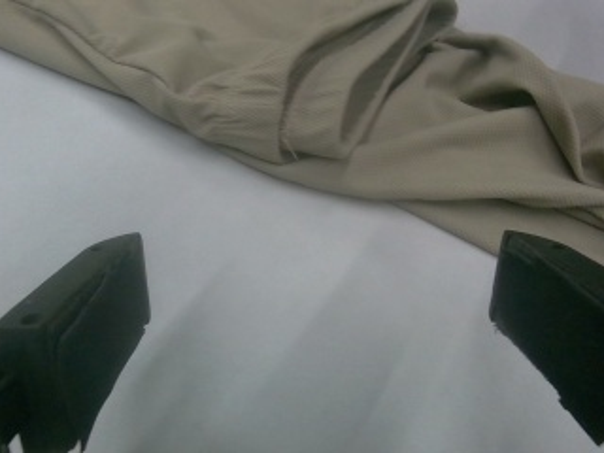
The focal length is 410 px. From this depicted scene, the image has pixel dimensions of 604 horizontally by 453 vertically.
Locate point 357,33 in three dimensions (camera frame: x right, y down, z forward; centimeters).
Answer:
(2.2, -7.9, 16.7)

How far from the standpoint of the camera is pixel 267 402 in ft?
0.362

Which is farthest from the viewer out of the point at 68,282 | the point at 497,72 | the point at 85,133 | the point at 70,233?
the point at 497,72

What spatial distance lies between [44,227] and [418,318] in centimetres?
12.2

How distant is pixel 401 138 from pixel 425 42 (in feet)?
0.176

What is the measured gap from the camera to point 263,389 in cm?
11.2

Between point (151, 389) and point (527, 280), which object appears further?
point (151, 389)

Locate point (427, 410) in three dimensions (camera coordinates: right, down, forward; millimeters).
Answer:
(35, 52, 116)

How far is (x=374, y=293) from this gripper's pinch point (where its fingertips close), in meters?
0.029

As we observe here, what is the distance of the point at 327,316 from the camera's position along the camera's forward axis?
12.5 centimetres

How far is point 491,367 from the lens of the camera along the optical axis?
126 millimetres

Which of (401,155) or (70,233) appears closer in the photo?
(70,233)

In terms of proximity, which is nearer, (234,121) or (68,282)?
(68,282)

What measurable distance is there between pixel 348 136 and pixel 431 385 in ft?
0.292

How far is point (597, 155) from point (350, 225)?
109 mm

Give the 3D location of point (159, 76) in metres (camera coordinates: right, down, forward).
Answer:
(-0.055, -0.058, 0.156)

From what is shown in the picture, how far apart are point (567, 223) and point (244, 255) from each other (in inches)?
4.99

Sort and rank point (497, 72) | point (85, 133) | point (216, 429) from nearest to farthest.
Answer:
point (216, 429), point (85, 133), point (497, 72)

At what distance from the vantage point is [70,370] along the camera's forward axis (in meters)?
0.063

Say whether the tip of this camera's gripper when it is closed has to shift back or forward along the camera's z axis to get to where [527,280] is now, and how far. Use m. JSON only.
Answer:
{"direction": "back", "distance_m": 0.028}

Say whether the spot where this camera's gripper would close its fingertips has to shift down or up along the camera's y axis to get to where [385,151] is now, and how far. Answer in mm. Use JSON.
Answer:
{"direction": "up", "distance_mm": 36}

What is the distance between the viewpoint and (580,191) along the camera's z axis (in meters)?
0.156

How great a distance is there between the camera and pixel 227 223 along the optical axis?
0.449 ft

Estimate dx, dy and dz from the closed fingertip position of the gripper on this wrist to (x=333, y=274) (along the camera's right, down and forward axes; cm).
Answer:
(0.6, 0.8, 1.8)

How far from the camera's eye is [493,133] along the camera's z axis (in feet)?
0.539

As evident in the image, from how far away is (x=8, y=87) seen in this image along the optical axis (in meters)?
0.154

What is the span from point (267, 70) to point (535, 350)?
12.6 cm
